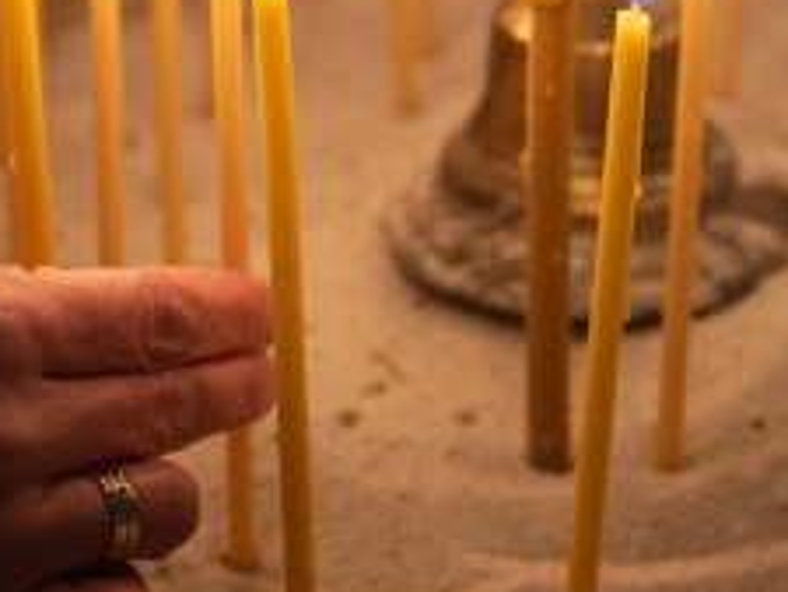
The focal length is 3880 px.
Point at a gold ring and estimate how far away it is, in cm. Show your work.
Position in the image: (120, 516)
Edges: (110, 471), (127, 562)
Size in the image = sqrt((127 - 110)**2 + (562 - 471)**2) = 93 px
Real size ~ 2.1 cm
Depth = focal length * real size / size in the image = 3880 * 2.1 / 93 = 87.6 cm
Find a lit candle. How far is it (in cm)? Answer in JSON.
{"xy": [229, 99], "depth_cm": 89.1}
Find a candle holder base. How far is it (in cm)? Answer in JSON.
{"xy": [492, 236], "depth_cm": 99.8}
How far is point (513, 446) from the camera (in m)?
0.94
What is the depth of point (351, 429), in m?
0.95
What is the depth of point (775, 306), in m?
0.99
